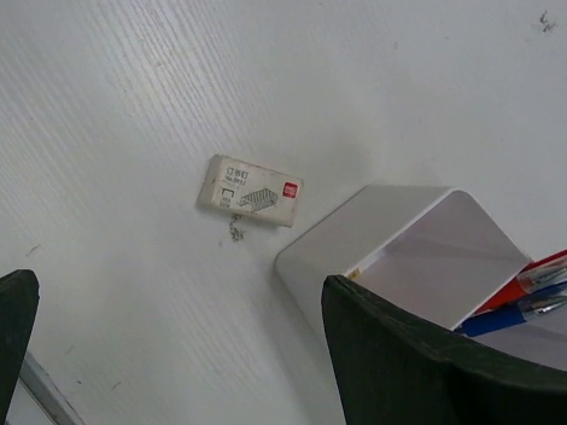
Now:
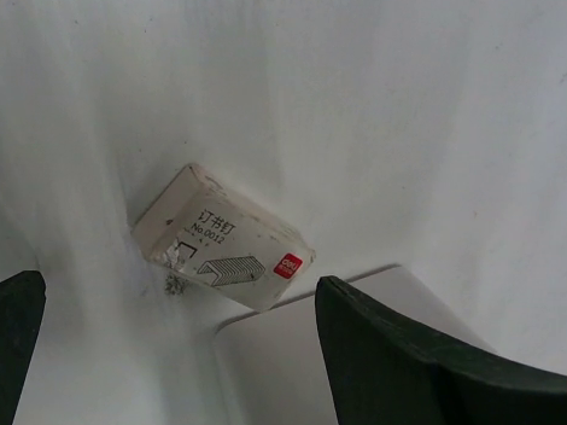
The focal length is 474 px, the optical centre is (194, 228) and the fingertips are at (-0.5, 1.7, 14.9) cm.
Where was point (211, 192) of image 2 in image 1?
[228, 157]
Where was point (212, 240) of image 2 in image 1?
[239, 183]
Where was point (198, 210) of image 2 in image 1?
[225, 168]
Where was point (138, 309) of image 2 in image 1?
[220, 256]
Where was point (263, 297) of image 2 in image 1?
[285, 214]
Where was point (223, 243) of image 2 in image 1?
[246, 184]
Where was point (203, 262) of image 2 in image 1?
[240, 198]
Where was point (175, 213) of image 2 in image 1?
[214, 175]
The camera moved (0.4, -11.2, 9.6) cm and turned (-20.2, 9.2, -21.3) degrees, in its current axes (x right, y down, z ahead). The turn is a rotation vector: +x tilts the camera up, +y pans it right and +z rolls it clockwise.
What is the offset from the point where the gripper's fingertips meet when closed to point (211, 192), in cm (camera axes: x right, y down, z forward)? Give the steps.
Same point in image 1: (228, 157)
Lens distortion: small
Without the rotation = (228, 157) rotated by (20.2, -9.2, 21.3) degrees = (212, -22)
Disparity in y = -22 − 192 = -214 px
Pixels from centre = -22 − 228 = -250 px
Depth = (focal length × move down − pixels from centre × move ahead) ÷ disparity = (474 × (-11.2) − (-250) × 9.6) ÷ (-214) = (-5308.8 − (-2400)) ÷ (-214) = -2908.8 ÷ (-214) = 13.6 cm
Right of the camera = (x − centre x) × depth ÷ focal length = (211 − 194) × 13.6 ÷ 474 = 0.5 cm
Down from the camera = (y − centre y) × depth ÷ focal length = (192 − 228) × 13.6 ÷ 474 = -1.0 cm
From the fingertips = (right, down, depth) − fingertips = (0.5, -1.0, 13.6) − (-0.5, 1.7, 14.9) = (1.0, -2.7, -1.3) cm
Between the fingers? no
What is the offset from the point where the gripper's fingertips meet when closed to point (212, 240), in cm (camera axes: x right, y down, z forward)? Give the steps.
Same point in image 1: (239, 183)
Lens distortion: small
Without the rotation = (239, 183) rotated by (20.2, -9.2, 21.3) degrees = (212, 13)
Disparity in y = 13 − 240 = -227 px
Pixels from centre = 13 − 228 = -215 px
Depth = (focal length × move down − pixels from centre × move ahead) ÷ disparity = (474 × (-11.2) − (-215) × 9.6) ÷ (-227) = (-5308.8 − (-2064)) ÷ (-227) = -3244.8 ÷ (-227) = 14.3 cm
Right of the camera = (x − centre x) × depth ÷ focal length = (212 − 194) × 14.3 ÷ 474 = 0.5 cm
Down from the camera = (y − centre y) × depth ÷ focal length = (240 − 228) × 14.3 ÷ 474 = 0.4 cm
From the fingertips = (right, down, depth) − fingertips = (0.5, 0.4, 14.3) − (-0.5, 1.7, 14.9) = (1.0, -1.3, -0.6) cm
Between the fingers? maybe
